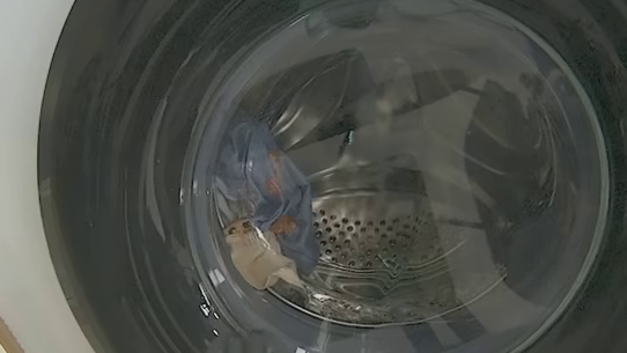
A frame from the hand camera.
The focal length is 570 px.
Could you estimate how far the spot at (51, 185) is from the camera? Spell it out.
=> Three hundred sixty-one millimetres
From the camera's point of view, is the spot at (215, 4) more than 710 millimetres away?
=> No
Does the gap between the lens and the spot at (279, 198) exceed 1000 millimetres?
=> No
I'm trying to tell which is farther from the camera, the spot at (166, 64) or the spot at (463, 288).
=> The spot at (463, 288)
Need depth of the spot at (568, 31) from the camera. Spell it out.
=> Three hundred thirty-eight millimetres
